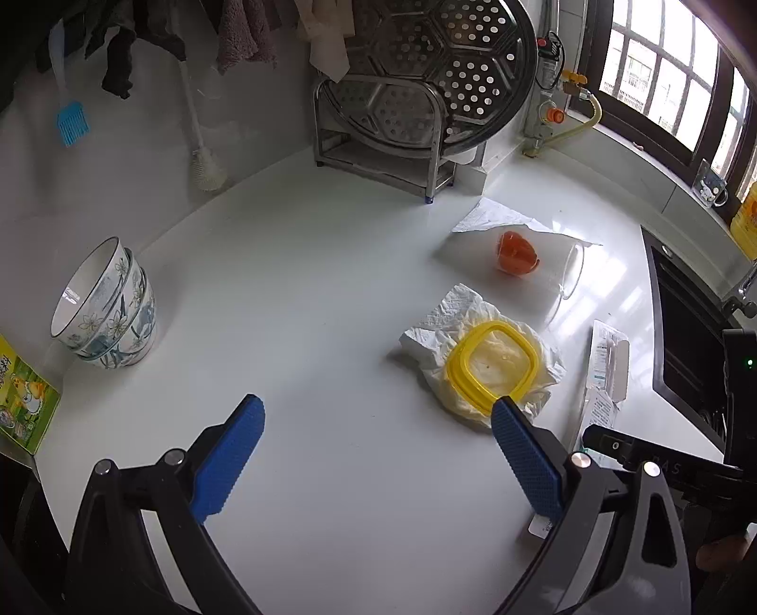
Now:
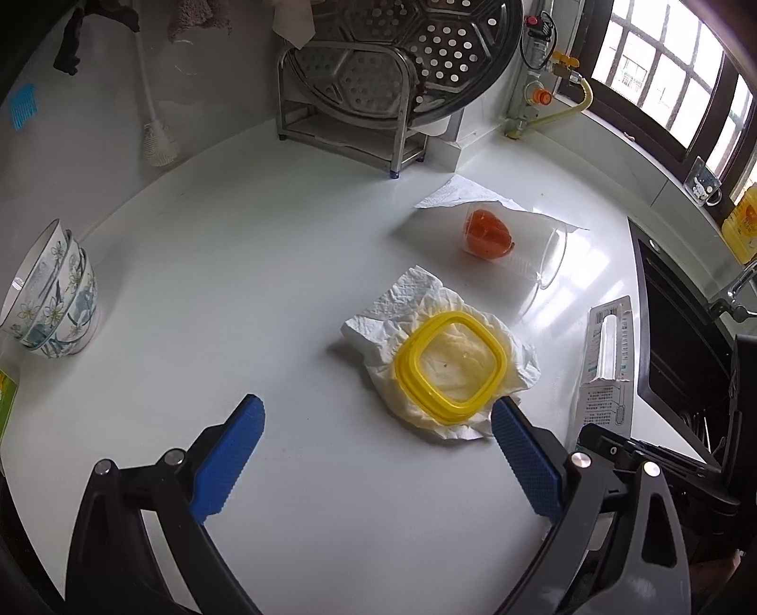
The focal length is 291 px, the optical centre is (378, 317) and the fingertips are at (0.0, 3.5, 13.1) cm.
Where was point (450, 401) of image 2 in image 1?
[495, 395]
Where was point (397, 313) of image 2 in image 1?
[446, 324]
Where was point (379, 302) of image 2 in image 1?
[431, 315]
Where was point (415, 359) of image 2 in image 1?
[465, 361]
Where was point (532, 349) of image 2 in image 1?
[558, 351]
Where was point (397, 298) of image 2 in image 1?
[446, 311]
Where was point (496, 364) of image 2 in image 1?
[530, 364]
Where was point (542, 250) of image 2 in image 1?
[563, 265]
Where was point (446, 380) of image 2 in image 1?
[489, 379]
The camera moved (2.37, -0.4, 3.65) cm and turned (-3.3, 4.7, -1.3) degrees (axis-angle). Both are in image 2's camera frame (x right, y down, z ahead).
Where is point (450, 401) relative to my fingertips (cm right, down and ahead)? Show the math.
In image 1: (495, 395)
Lens distortion: too large to triangulate
Depth ≈ 17.2 cm
Right of the camera ≈ 4.5 cm
Down from the camera ≈ 5.2 cm
From the fingertips = (right, down, depth) - fingertips = (4.5, 5.2, 17.2) - (0.0, 3.5, 13.1) = (4.5, 1.7, 4.1) cm
Is that point where the fingertips would close? no
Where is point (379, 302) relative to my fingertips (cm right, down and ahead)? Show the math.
In image 1: (431, 315)
Lens distortion: small
Corrected for the turn = (431, 315) rotated by (3.3, -4.7, 1.3) degrees = (407, 299)
Disparity in x = 407 - 379 = 28 px
Pixels from centre = 407 - 378 = 29 px
Depth = (focal length · move right - pixels from centre · move ahead) / disparity = (291 · 2.37 - 29 · 3.65) / 28 = (689.67 - 105.85) / 28 = 583.82 / 28 = 20.9 cm
Right of the camera = (x - centre x) · depth / focal length = (379 - 378) · 20.9 / 291 = 0.1 cm
Down from the camera = (y - centre y) · depth / focal length = (302 - 317) · 20.9 / 291 = -1.1 cm
From the fingertips = (right, down, depth) - fingertips = (0.1, -1.1, 20.9) - (0.0, 3.5, 13.1) = (0.1, -4.6, 7.8) cm
Is that point where the fingertips would close? no
